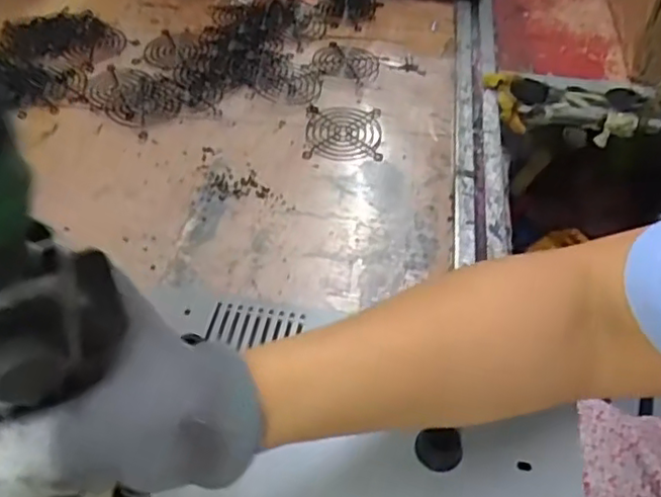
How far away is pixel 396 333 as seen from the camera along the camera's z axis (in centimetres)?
28.7

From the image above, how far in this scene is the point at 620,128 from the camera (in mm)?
586

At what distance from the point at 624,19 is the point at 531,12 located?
4.55 inches

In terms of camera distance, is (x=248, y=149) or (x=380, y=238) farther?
(x=248, y=149)

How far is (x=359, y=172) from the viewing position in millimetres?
527

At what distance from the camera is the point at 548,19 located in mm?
699

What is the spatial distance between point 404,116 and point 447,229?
0.131 meters

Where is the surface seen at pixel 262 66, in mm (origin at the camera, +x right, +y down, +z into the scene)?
(-64, -171, 600)

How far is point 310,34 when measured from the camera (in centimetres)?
64.6

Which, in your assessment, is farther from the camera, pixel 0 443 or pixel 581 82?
pixel 581 82

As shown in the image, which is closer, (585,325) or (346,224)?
(585,325)

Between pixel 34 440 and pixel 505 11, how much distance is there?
674 mm

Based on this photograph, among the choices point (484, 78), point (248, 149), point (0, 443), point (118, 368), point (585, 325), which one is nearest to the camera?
point (0, 443)

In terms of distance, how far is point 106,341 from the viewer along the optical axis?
189 mm

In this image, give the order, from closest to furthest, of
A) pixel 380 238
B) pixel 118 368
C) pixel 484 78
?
1. pixel 118 368
2. pixel 380 238
3. pixel 484 78

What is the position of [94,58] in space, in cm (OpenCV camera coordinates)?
(-22.4, -18.1, 60.8)

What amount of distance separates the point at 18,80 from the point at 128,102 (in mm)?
101

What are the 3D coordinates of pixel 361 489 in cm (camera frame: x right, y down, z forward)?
(1.6, 12.4, 34.3)

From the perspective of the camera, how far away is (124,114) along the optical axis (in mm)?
561

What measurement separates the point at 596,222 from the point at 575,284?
0.649m

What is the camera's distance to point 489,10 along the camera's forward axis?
0.684 m

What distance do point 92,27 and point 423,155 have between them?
35.4 centimetres

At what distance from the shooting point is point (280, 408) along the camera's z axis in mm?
253
